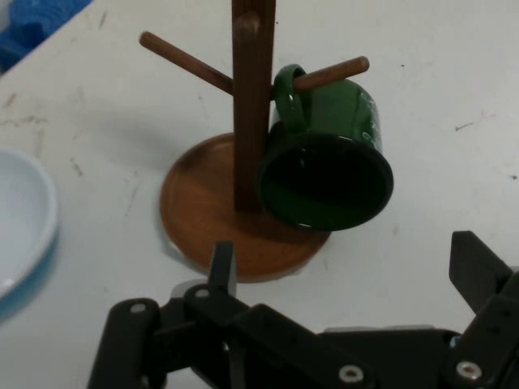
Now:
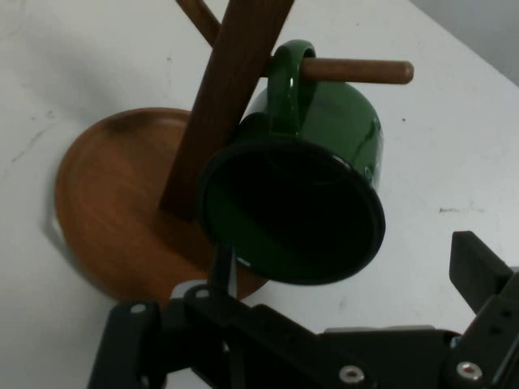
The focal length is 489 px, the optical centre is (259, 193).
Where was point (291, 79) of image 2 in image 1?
[289, 95]
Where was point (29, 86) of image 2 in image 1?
[115, 158]
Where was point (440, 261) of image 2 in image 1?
[467, 173]
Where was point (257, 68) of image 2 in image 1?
[266, 95]
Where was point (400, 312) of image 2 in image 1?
[443, 224]
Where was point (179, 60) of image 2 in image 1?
[208, 95]
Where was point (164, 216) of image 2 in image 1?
[240, 215]
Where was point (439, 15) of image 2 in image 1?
out of view
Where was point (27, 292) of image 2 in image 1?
[172, 295]
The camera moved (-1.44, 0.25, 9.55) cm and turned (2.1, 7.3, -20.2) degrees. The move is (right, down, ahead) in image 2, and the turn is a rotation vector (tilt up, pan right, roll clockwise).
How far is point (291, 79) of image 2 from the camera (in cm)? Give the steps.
In image 1: (289, 95)
Lens distortion: small
Without the rotation = (289, 95) rotated by (-2.1, -7.3, 20.2) degrees = (256, 119)
Parallax in y = 119 - 79 = 40 px
Pixels from centre = 119 - 193 = -74 px
Depth = (focal length * move down - pixels from centre * move ahead) / parallax = (489 * 0.25 - (-74) * 9.55) / 40 = (122.25 - (-706.7)) / 40 = 828.95 / 40 = 20.7 cm
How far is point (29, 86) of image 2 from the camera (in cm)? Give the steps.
In image 1: (115, 158)
Lens distortion: small
Without the rotation = (115, 158) rotated by (-2.1, -7.3, 20.2) degrees = (65, 114)
Parallax in x = 65 - 29 = 36 px
Pixels from centre = 65 - 259 = -194 px
Depth = (focal length * move right - pixels from centre * move ahead) / parallax = (489 * (-1.44) - (-194) * 9.55) / 36 = (-704.16 - (-1852.7)) / 36 = 1148.54 / 36 = 31.9 cm
